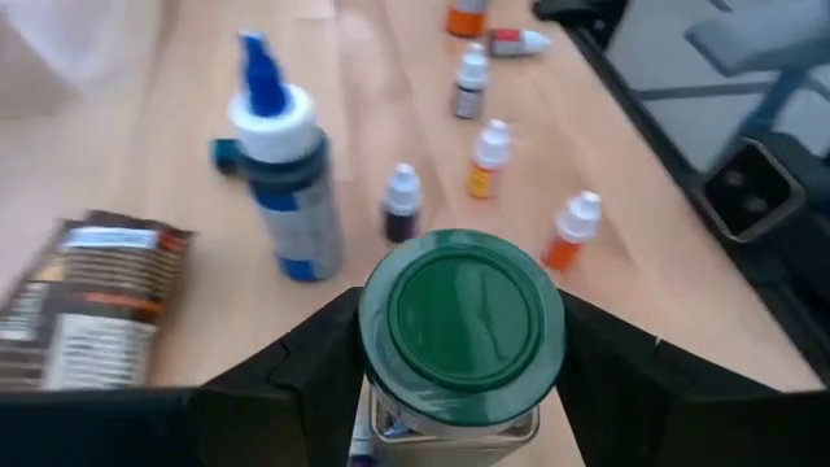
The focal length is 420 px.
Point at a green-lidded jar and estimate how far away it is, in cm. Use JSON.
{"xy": [462, 315], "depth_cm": 8.7}
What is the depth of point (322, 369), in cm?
6.9
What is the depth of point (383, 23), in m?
0.357
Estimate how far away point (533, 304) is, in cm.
9.0
